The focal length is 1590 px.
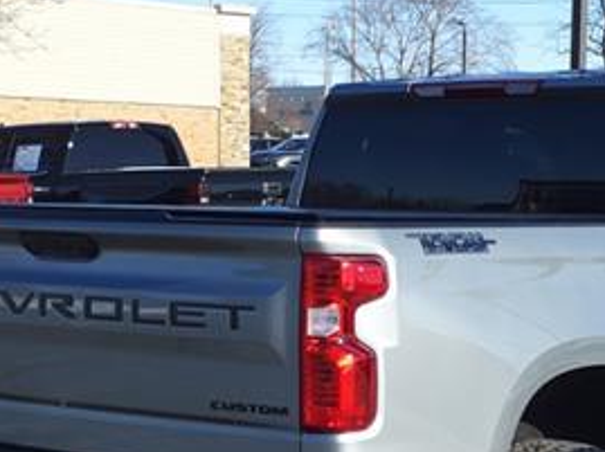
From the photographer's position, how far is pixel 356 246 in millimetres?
3926

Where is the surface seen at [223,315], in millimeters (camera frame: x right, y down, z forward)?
(-199, 228, 4042)

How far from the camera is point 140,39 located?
46.4m

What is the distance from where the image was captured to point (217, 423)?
161 inches

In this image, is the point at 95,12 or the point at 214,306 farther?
the point at 95,12

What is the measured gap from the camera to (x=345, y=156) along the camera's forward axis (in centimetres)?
616

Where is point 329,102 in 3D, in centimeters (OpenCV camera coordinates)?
(11, -48, 621)

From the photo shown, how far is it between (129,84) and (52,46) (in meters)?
3.07

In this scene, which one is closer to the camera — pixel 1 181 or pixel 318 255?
pixel 318 255

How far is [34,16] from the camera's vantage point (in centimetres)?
4302

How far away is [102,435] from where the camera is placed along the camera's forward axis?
171 inches

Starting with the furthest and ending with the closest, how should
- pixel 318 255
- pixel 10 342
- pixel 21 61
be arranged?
pixel 21 61 > pixel 10 342 > pixel 318 255

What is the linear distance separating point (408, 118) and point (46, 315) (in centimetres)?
197

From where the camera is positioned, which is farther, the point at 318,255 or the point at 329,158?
the point at 329,158

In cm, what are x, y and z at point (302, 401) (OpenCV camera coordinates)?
(0, 43, 392)

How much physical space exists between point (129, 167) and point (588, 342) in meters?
12.9

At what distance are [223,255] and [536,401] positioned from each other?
1.25m

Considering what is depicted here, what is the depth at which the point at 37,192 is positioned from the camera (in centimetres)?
1589

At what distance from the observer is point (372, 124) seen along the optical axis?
610 centimetres

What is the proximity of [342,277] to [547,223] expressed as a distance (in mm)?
1047

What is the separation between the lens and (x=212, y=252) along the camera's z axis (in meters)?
4.09

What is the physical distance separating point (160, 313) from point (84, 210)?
525 mm

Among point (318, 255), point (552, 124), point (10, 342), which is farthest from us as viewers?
point (552, 124)
